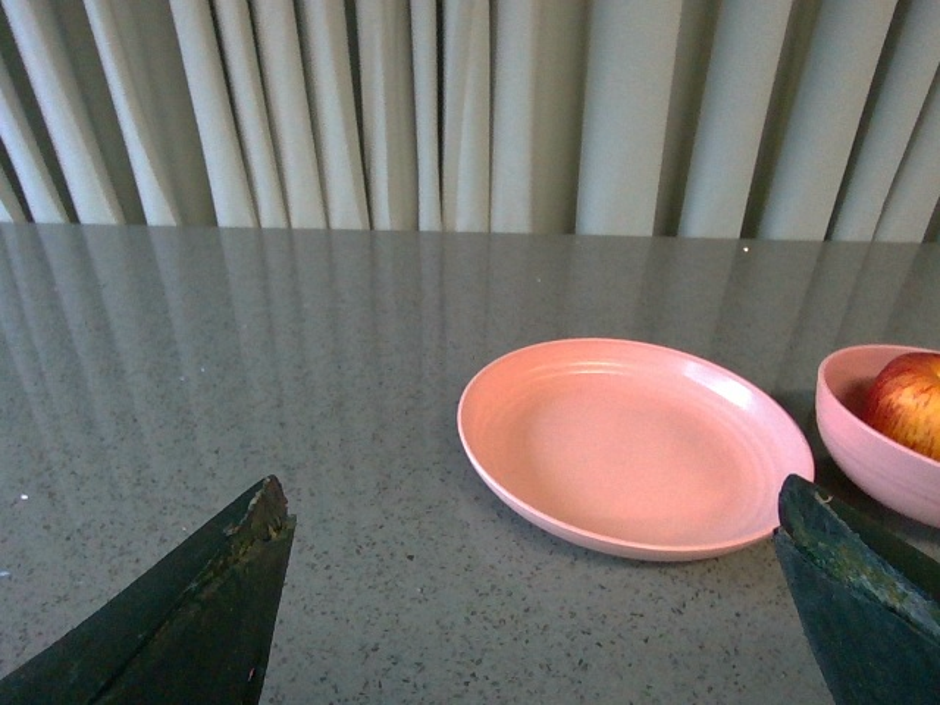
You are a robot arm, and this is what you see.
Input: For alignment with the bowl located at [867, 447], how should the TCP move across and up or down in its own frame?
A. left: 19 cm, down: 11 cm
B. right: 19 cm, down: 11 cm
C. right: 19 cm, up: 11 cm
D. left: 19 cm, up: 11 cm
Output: B. right: 19 cm, down: 11 cm
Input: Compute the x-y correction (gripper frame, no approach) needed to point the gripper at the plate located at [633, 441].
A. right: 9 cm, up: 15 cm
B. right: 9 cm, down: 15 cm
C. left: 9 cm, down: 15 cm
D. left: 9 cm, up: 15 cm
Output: B. right: 9 cm, down: 15 cm
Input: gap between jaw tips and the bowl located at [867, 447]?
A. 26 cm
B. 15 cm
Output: A. 26 cm
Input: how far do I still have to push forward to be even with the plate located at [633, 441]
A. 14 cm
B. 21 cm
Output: B. 21 cm
